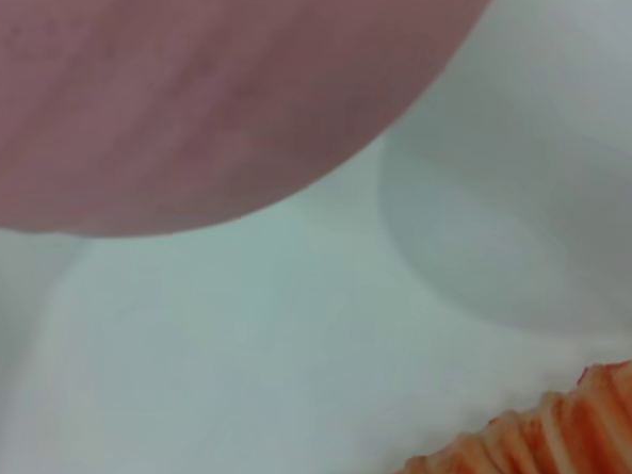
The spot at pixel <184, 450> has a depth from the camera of 9.8 in.
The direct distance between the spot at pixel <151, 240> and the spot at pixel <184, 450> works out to 3.9 in.
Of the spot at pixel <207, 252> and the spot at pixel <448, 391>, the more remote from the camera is the spot at pixel <207, 252>.
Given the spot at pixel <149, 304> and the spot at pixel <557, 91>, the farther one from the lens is the spot at pixel <149, 304>.
